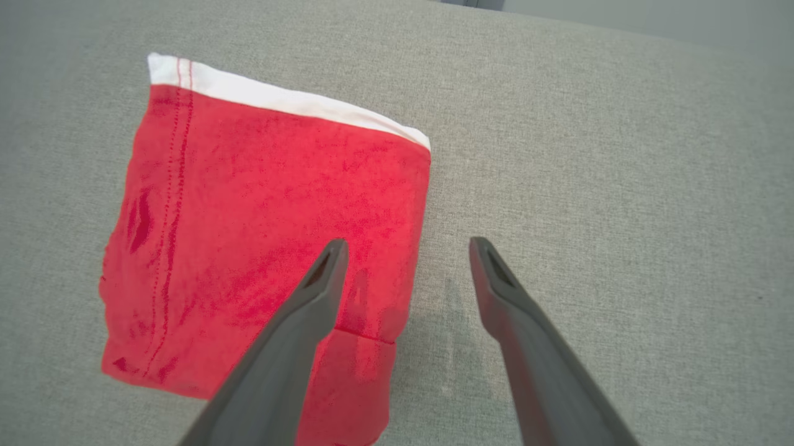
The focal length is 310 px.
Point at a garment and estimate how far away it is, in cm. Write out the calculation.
Pixel: (271, 171)
Edge pixels: (117, 223), (411, 289)
Span in pixels = √((411 − 117)² + (289 − 223)²) = 301 px
Actual span ≈ 14.7 cm
Distance = focal length × actual span / span in pixels = 310 × 14.7 / 301 = 15.1 cm
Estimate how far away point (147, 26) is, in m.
0.256
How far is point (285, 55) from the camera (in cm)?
24.2
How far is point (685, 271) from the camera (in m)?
0.191
